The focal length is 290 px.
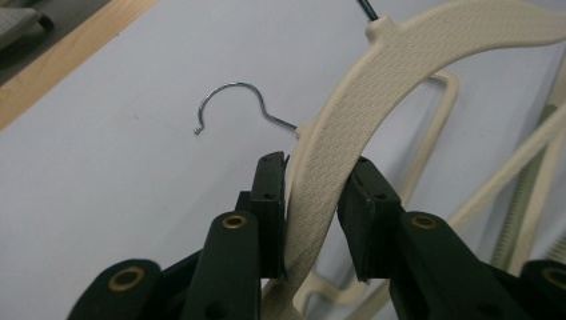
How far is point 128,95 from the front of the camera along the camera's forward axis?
9.13 inches

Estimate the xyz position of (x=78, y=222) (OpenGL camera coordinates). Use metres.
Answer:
(-0.135, -0.041, -0.189)

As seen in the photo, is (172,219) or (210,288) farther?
(172,219)

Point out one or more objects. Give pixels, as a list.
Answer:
- wire hook [236,84]

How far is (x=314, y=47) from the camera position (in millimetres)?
218

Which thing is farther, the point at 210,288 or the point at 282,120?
the point at 282,120

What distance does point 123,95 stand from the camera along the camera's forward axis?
233 millimetres

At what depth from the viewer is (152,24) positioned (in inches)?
10.48

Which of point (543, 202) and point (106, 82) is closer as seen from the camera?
point (543, 202)

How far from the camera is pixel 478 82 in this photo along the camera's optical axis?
0.180m

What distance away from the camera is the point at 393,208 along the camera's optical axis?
0.073 meters

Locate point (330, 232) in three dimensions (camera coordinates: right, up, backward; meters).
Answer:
(0.025, -0.039, -0.156)

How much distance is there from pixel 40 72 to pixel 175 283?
0.346 metres

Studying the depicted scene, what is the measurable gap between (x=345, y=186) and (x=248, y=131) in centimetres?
11.8

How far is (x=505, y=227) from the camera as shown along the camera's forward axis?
141 millimetres

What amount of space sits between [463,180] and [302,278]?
117 mm

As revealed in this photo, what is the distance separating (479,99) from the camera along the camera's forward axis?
0.175 metres

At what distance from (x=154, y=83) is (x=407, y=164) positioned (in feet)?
0.651
